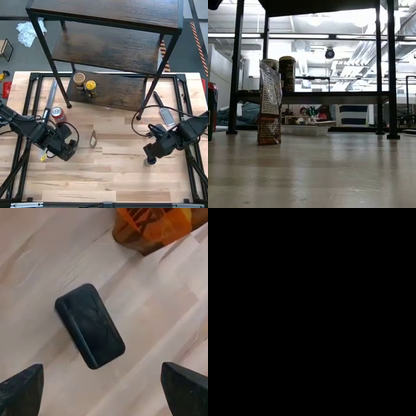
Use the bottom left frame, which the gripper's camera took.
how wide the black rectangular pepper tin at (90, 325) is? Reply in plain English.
I'd estimate 3.1 centimeters.
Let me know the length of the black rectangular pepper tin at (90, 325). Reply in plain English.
About 5.8 centimeters.
